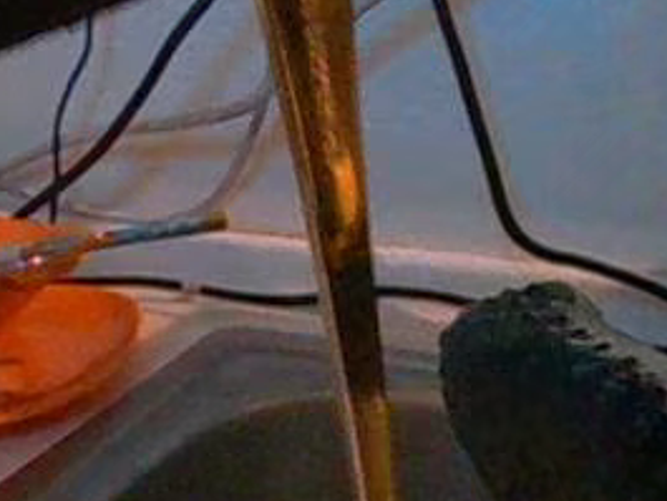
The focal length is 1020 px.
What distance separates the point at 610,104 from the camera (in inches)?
19.87

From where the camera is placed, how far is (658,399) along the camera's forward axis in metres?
0.081

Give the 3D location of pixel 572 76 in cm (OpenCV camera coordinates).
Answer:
(11.0, -8.2, 50.6)

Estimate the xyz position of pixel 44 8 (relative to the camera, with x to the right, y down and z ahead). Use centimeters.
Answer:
(-1.8, -1.5, 6.2)

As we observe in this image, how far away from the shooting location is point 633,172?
50.8 centimetres

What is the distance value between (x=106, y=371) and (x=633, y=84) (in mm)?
277

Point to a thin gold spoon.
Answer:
[338, 227]

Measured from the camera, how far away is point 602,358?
8.8cm

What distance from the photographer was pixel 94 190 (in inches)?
22.84

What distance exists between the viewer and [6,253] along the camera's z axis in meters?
0.403

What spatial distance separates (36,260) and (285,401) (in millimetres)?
126

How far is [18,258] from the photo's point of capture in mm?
401

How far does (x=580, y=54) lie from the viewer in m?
0.504
